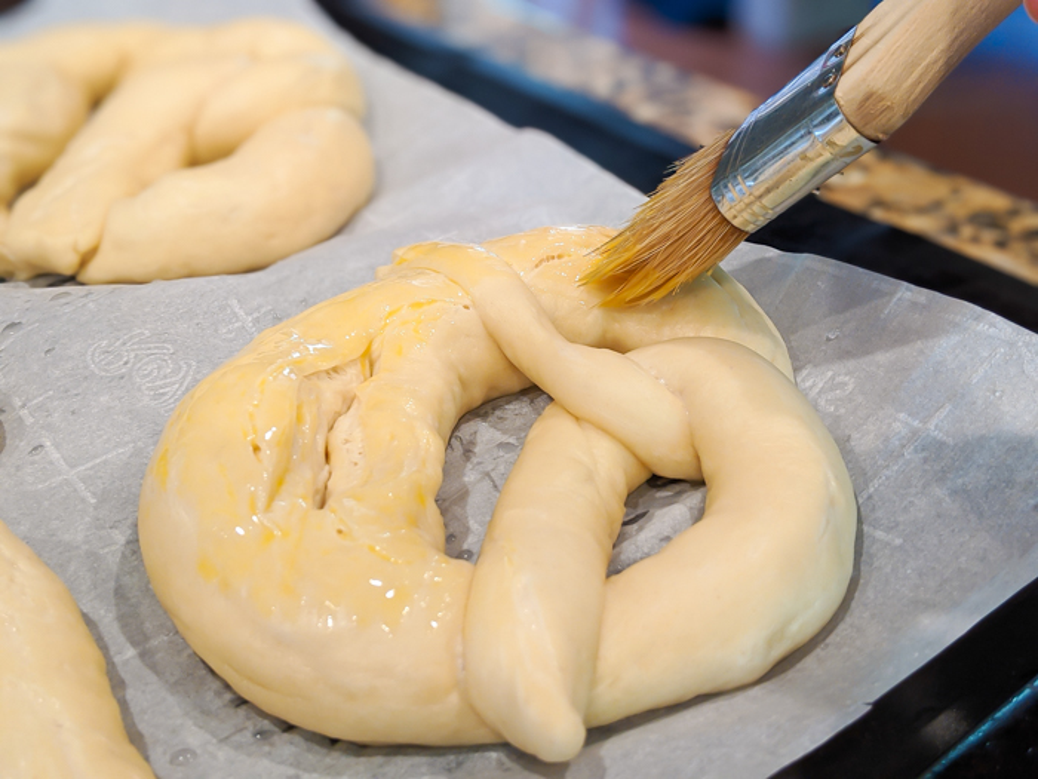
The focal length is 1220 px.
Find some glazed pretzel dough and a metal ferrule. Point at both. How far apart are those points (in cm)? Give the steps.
Glazed pretzel dough: at (537, 609), depth ≈ 22.0 cm
Metal ferrule: at (788, 146), depth ≈ 24.3 cm
Gap across the image ≈ 10.1 cm
Depth gap = 24.3 − 22.0 = 2.3 cm
Total distance = √(gap across the image² + depth gap²) = √(10.1² + 2.3²) = 10.4 cm
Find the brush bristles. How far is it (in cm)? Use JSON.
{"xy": [670, 235], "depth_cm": 26.2}
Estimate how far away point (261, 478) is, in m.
0.239
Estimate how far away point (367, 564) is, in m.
0.231
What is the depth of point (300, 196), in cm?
35.1
